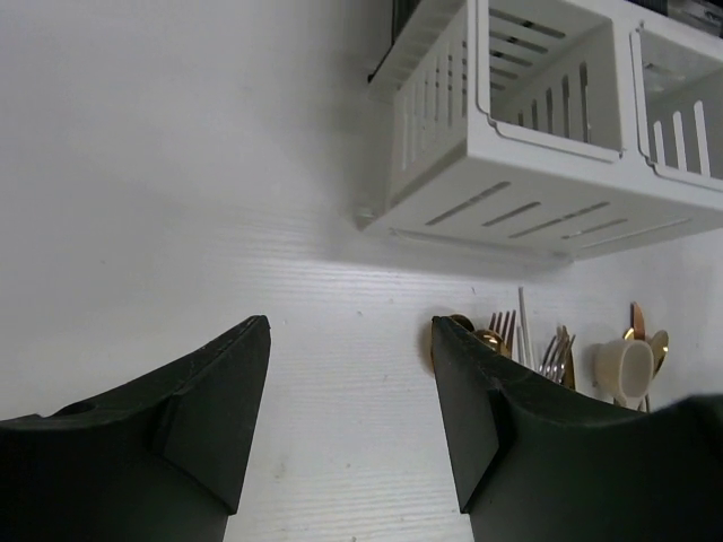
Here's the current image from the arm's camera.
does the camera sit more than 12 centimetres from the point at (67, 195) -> Yes
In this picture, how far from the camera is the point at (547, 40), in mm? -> Its depth is about 234 millimetres.
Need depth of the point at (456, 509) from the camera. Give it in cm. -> About 29.6 centimetres.
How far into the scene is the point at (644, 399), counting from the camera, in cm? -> Close to 36.5 centimetres.
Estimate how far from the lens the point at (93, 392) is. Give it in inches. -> Maybe 9.2 inches.
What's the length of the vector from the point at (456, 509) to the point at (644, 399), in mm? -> Around 193 millimetres.
